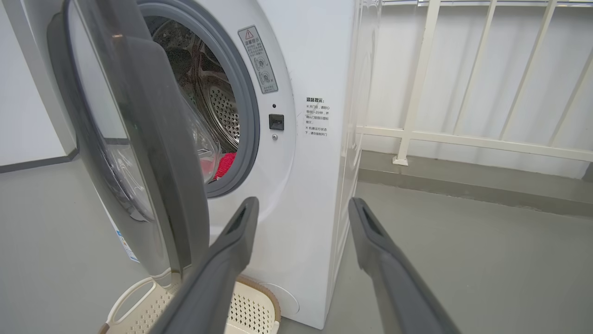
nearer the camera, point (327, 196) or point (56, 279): point (327, 196)
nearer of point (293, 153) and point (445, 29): point (293, 153)
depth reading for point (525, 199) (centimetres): 94.6
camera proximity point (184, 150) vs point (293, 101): point (184, 150)
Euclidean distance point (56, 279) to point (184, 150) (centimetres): 83.3
